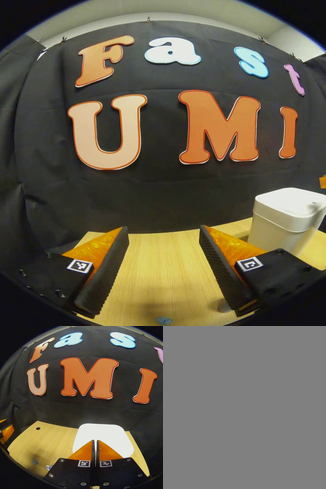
In terms of distance to the camera, which is greater: pixel (120, 359) or pixel (93, 412)?

My answer is pixel (93, 412).

What is the distance between the camera and the tabletop at pixel (48, 441) (mm)? No need to be exact.

The tabletop at pixel (48, 441) sits about 496 millimeters away.

How far is pixel (148, 414) located from the tabletop at pixel (48, 441) (mm)? No need to be exact.

~890 millimeters

In this picture, how far from the camera is pixel (144, 449) (mm)? No need to be exact.

The depth is 454 millimeters.

Give the depth of pixel (59, 432) relative to the camera. Use mm. No need to be exact.

616 millimeters.

am i right that pixel (101, 365) is further from camera than pixel (48, 398)

No.

